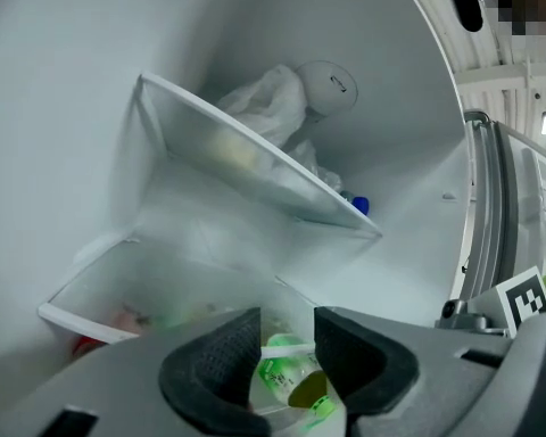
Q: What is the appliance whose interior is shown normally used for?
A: Keeping food and drinks cold
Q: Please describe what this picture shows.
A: The picture shows the tilted view of a white refrigerator interior with translucent shelves, a plastic bag and a few other items, with a dark two-fingered gripper in the foreground.
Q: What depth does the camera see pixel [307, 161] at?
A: 28.3 cm
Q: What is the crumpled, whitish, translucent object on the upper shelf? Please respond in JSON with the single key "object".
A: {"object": "plastic bag"}
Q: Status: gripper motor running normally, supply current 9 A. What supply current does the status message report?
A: 9 A
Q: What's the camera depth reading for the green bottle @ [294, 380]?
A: 20.9 cm
